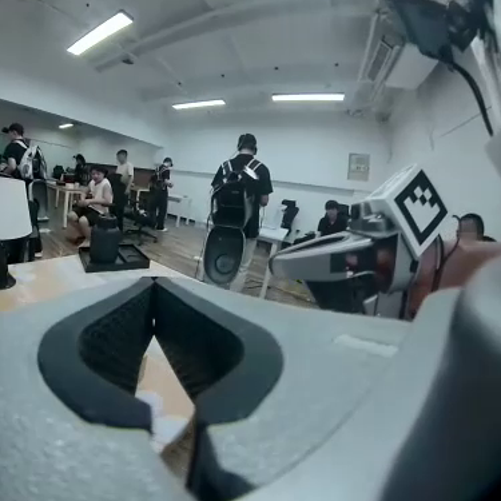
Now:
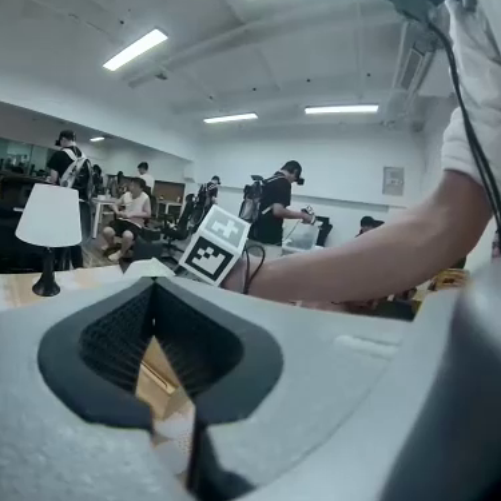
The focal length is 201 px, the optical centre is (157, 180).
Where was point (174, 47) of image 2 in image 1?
[140, 31]
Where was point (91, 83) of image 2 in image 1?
[55, 69]
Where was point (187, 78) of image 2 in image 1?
[155, 63]
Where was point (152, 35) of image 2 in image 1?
[117, 18]
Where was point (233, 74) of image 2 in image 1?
[201, 60]
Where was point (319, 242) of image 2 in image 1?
[285, 224]
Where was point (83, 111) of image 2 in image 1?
[49, 98]
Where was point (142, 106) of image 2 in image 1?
[109, 91]
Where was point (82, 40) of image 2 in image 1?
[46, 24]
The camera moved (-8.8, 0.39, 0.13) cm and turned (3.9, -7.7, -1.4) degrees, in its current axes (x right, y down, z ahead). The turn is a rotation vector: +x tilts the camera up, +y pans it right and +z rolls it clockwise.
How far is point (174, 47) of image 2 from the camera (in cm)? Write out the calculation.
Match in image 1: (140, 31)
Lens distortion: too large to triangulate
Depth: about 313.0 cm
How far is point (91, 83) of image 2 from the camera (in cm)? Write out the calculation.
Match in image 1: (55, 69)
Lens distortion: too large to triangulate
Depth: about 371.1 cm
